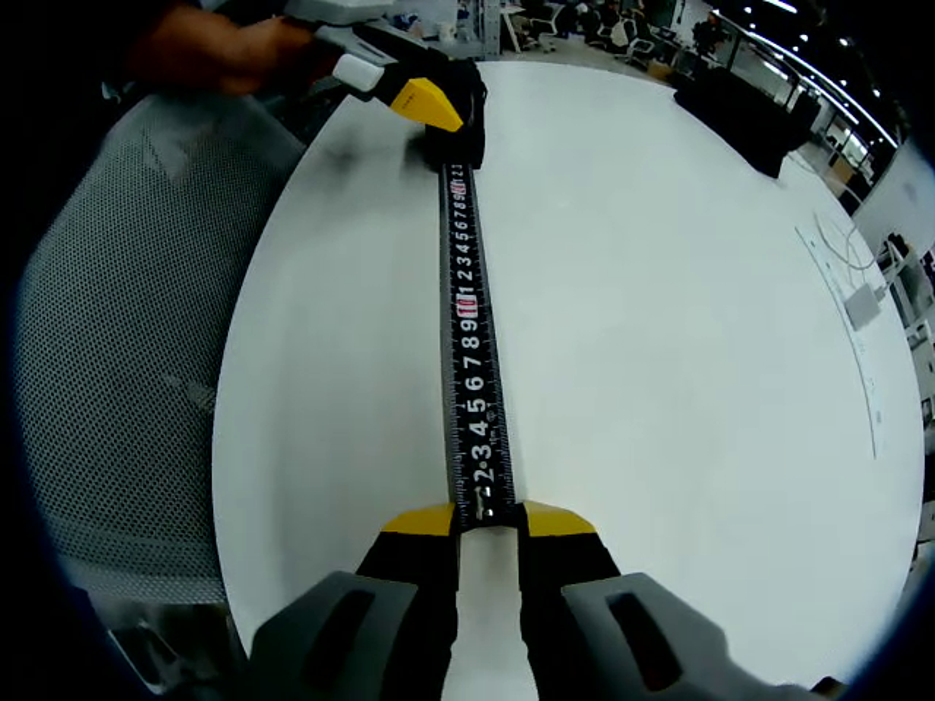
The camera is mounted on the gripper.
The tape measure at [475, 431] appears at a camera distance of 4.8 in.
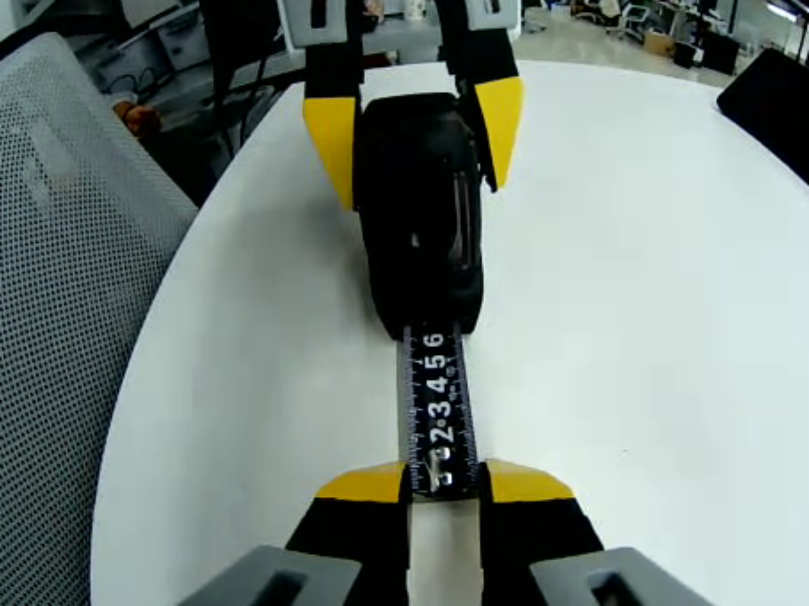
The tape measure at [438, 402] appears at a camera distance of 5.2 in.
